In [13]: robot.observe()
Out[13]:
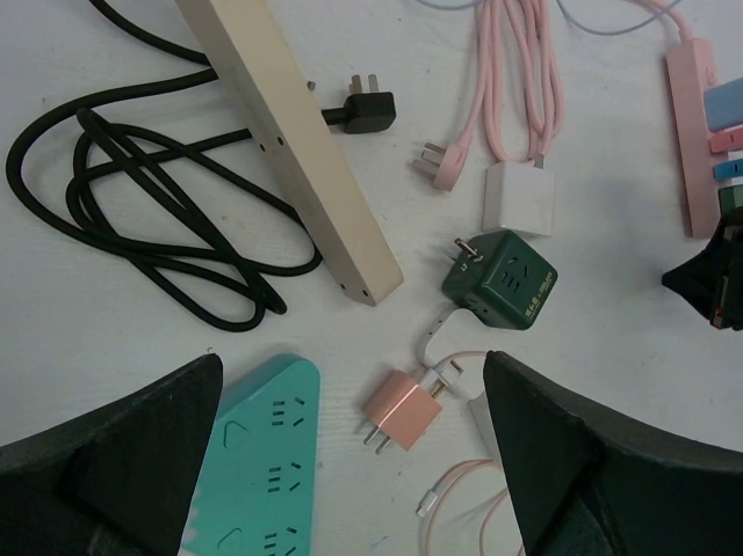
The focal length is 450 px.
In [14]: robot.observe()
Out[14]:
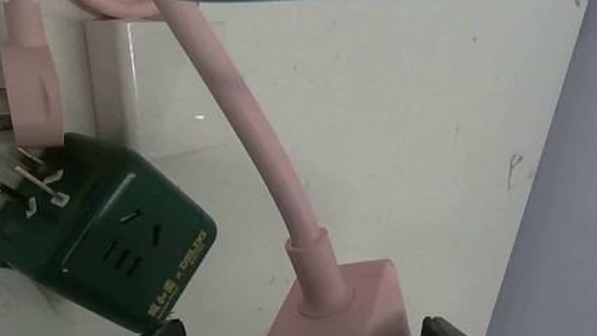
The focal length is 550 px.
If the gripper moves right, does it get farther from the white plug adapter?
yes
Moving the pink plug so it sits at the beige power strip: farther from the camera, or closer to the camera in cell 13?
closer
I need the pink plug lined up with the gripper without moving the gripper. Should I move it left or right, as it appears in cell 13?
left
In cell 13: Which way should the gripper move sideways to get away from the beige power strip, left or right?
right
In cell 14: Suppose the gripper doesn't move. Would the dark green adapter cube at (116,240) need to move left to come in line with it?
no
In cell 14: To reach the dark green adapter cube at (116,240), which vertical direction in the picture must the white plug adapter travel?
down
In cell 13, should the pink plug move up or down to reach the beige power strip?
up
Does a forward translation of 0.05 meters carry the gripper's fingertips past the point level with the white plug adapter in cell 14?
no
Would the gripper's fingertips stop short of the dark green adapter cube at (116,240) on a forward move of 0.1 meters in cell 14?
no
